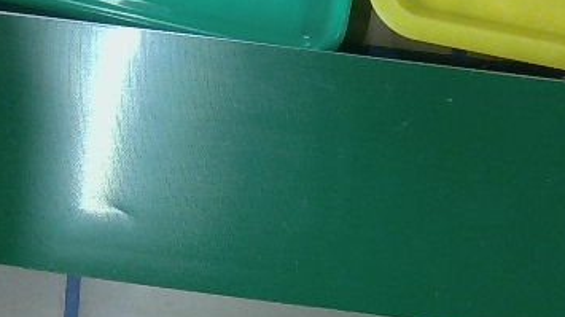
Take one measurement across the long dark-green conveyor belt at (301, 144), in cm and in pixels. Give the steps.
Real size ≈ 14.5 cm
Endpoints: (281, 301), (313, 53)
Apparent size = √((313 − 281)² + (301 − 53)²) = 250 px
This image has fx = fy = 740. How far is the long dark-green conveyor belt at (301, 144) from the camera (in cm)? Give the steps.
Depth = focal length × real size ÷ apparent size = 740 × 14.5 ÷ 250 = 42.9 cm
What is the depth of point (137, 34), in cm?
42.4
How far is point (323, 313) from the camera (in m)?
0.514
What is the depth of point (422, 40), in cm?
45.5
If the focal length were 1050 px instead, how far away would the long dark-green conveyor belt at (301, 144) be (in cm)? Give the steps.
Depth = focal length × real size ÷ apparent size = 1050 × 14.5 ÷ 250 = 60.9 cm
